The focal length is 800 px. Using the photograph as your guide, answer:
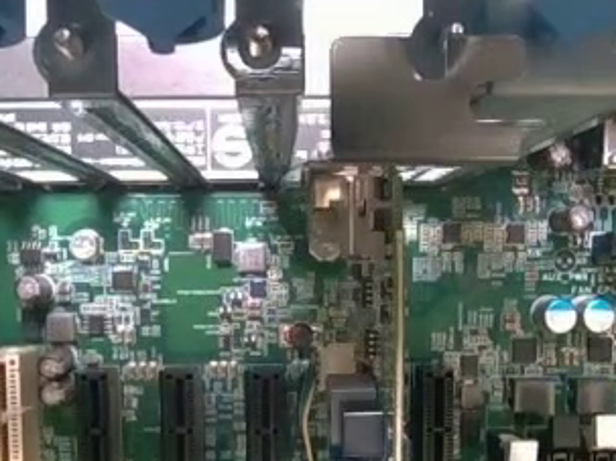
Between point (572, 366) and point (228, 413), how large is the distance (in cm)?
8.6

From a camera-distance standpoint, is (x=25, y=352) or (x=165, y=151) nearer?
(x=165, y=151)

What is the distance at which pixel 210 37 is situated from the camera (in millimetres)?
85

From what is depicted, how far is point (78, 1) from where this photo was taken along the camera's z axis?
3.42 inches

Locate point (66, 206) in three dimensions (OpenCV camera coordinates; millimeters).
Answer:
(-59, -6, 194)

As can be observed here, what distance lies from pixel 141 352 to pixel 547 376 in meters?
0.101

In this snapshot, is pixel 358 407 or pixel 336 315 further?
pixel 336 315

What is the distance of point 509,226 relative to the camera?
0.197m

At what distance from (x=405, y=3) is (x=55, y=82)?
0.127 feet

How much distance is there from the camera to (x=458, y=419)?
7.67 inches

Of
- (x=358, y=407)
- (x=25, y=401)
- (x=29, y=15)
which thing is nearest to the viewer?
(x=29, y=15)

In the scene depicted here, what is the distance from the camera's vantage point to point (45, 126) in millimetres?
120

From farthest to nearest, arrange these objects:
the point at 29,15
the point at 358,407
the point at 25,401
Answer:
the point at 25,401, the point at 358,407, the point at 29,15

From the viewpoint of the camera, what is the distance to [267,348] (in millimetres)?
195

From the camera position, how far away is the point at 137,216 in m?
0.195

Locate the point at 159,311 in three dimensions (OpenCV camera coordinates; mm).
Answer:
(-36, 20, 194)

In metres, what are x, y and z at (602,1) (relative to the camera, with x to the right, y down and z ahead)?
(0.028, -0.022, 0.081)

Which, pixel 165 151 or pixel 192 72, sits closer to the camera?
pixel 192 72

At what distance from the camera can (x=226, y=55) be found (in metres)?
0.088

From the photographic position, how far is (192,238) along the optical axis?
195 mm

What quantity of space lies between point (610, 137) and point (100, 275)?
12.3 centimetres

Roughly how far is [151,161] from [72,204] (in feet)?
0.167
